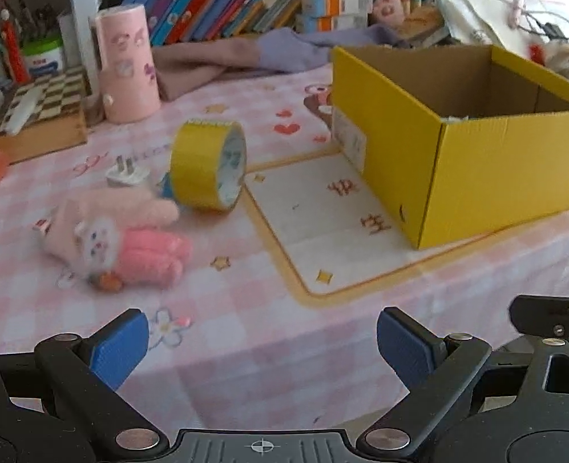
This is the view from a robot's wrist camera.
The vector from the table @ (x=239, y=348) to the yellow box @ (x=468, y=142) has a length of 21.8cm.
The vector from the pink plush toy @ (x=117, y=239) to point (x=567, y=36) has a length of 87.1cm.
The vector from point (x=463, y=72) to the white plug @ (x=126, y=173) has a length of 42.2cm.
The vector from point (x=73, y=177) to point (x=142, y=43) has a length of 21.1cm.
The vector from point (x=297, y=161) to point (x=400, y=299) has a length of 21.5cm.
In this image, the depth of the white plug @ (x=126, y=173) is roughly 36.0cm.
The camera sees the pink plush toy @ (x=117, y=239) at a depth of 30.9cm.
The camera sees the yellow box @ (x=468, y=142) at a depth of 28.9cm.
